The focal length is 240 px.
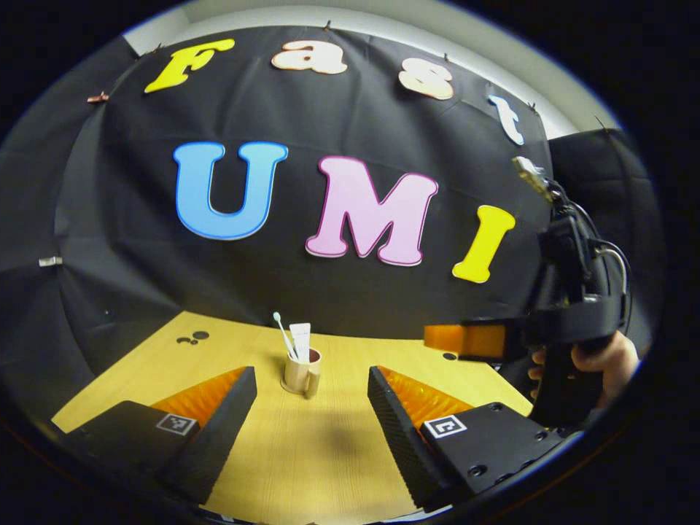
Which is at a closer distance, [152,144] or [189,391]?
[189,391]

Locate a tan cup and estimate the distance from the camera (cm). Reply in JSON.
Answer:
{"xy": [302, 372], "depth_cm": 45.9}

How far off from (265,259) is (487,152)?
861 mm

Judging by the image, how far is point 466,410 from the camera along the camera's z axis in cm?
7.7

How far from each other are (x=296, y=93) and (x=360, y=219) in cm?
48.3

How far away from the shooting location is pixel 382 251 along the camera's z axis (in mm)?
679

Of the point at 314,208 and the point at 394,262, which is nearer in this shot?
the point at 314,208

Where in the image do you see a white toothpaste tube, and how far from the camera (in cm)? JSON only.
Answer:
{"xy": [300, 342], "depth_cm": 49.4}

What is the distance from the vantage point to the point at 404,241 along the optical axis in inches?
26.80

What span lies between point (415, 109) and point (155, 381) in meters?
1.126

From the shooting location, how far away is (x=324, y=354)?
0.662 m

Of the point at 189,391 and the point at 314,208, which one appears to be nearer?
the point at 189,391

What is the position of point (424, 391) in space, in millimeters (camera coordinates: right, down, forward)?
(46, 83, 112)

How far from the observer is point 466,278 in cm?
75.8

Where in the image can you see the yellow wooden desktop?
[323,452]

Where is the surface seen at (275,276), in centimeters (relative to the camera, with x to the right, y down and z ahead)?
(-22.0, 4.8, 66.2)

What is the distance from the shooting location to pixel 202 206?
0.525 metres

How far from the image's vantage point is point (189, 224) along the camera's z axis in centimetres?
53.1

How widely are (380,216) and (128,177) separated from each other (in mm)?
795

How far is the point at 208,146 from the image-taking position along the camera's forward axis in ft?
1.587
